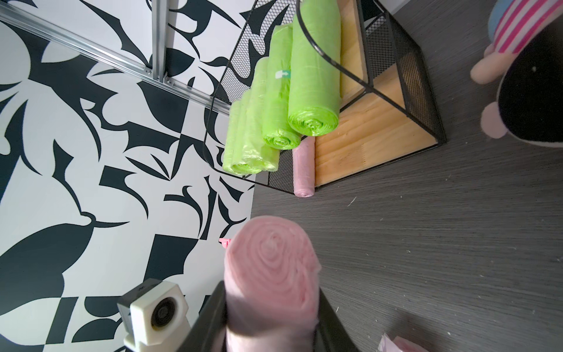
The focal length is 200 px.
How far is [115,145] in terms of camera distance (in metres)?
0.60

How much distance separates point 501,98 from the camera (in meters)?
0.17

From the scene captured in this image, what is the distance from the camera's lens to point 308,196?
436 millimetres

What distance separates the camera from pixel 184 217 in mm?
672

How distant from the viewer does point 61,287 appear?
499 mm

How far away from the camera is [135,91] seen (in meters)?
0.65

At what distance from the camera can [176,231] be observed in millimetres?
653

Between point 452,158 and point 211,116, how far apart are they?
2.382ft

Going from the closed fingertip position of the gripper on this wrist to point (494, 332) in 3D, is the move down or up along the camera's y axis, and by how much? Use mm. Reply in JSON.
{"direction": "down", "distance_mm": 87}

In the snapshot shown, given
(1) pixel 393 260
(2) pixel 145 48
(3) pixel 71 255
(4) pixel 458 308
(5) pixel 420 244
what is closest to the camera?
(4) pixel 458 308

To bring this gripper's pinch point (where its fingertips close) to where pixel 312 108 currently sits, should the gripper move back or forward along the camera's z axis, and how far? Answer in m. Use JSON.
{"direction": "forward", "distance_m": 0.082}

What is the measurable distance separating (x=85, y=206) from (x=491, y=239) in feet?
2.68

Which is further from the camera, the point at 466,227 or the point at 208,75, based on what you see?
the point at 208,75

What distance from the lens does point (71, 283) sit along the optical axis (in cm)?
51.0

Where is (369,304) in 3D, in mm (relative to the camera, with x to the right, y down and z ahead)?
(147, 177, 293)

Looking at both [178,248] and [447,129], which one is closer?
[447,129]

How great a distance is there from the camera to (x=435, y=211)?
0.25 m

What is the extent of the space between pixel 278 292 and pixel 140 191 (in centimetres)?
68.5

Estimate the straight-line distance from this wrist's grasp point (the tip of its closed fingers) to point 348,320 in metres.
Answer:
0.30

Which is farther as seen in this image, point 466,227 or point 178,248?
point 178,248

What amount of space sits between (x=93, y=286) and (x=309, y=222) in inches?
23.59

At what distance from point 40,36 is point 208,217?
67.3 cm

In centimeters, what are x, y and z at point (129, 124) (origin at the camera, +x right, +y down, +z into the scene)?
(-45.1, -15.9, 62.8)

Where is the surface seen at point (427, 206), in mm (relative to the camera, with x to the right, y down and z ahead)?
(204, 35, 256)

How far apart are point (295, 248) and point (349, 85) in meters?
0.18

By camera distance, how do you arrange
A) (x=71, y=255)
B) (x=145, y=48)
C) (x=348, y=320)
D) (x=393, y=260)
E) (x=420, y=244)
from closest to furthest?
(x=420, y=244)
(x=393, y=260)
(x=348, y=320)
(x=71, y=255)
(x=145, y=48)

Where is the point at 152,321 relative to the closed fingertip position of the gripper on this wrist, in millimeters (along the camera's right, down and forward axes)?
(-92, 53, 57)
